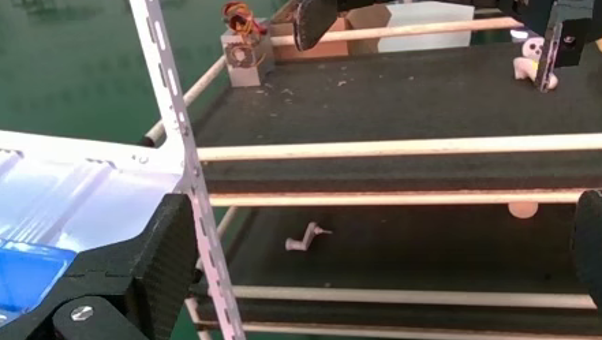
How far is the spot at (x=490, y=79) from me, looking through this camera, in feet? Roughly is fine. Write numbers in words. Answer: five feet
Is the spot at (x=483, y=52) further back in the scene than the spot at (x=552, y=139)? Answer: yep
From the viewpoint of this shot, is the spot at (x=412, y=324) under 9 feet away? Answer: yep
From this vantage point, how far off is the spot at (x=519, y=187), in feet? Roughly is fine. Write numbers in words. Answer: three feet
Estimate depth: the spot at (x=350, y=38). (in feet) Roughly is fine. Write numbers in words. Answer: six feet
